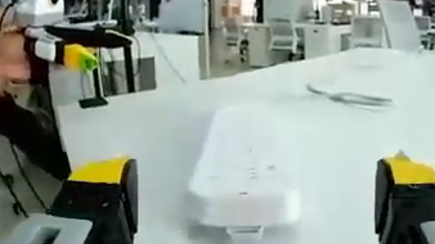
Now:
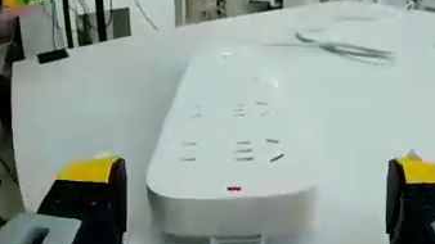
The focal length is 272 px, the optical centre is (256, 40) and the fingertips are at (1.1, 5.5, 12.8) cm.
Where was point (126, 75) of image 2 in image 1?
[162, 122]
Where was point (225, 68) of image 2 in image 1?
[246, 118]
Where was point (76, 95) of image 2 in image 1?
[120, 137]
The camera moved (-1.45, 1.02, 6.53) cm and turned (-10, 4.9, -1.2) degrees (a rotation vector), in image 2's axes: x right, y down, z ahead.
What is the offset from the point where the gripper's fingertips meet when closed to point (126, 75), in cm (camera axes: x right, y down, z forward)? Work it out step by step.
Match in image 1: (162, 122)
Lens distortion: too large to triangulate
Estimated depth ≈ 29.2 cm
Right of the camera ≈ -15.3 cm
Down from the camera ≈ 4.1 cm
Offset = (right, down, depth) − fingertips = (-15.3, 4.1, 29.2) − (1.1, 5.5, 12.8) = (-16.4, -1.4, 16.4) cm
If I closed now, would that point be between the fingertips? no
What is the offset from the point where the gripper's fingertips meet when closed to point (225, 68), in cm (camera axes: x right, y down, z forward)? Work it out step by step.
Match in image 1: (246, 118)
Lens distortion: small
Without the rotation = (246, 118) rotated by (10, -4.9, 1.2) degrees = (222, 68)
Shift in x = 222 − 225 = -3 px, too small to triangulate
Estimated depth ≈ 22.1 cm
Right of the camera = (x − centre x) × depth ÷ focal length = (225 − 256) × 22.1 ÷ 272 = -2.5 cm
Down from the camera = (y − centre y) × depth ÷ focal length = (68 − 40) × 22.1 ÷ 272 = 2.3 cm
Offset = (right, down, depth) − fingertips = (-2.5, 2.3, 22.1) − (1.1, 5.5, 12.8) = (-3.6, -3.2, 9.3) cm
If I closed now, would that point be between the fingertips? no
